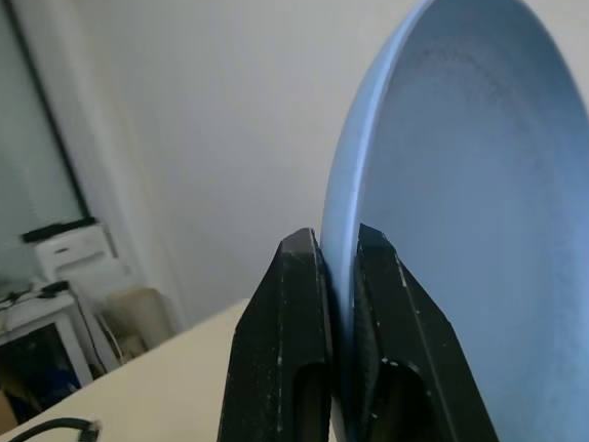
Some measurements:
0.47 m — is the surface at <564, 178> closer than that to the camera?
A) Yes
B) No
A
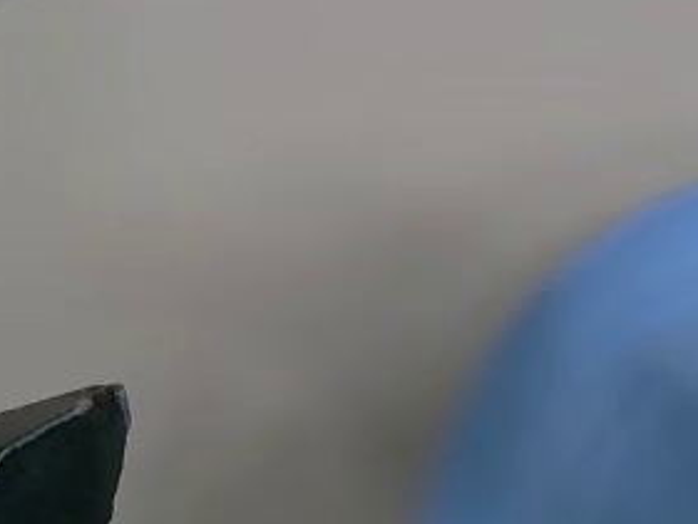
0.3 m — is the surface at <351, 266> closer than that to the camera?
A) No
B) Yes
B
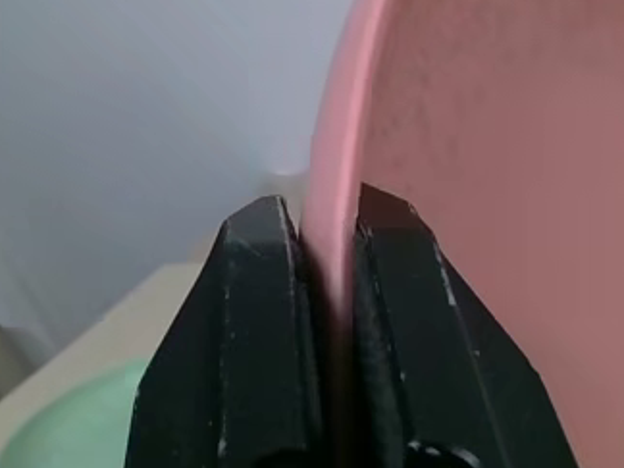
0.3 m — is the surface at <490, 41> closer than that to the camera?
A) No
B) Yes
B
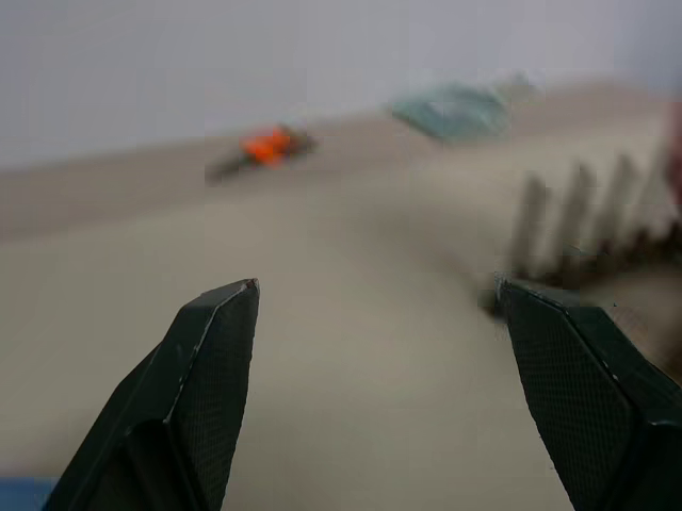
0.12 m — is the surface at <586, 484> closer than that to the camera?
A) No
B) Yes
B
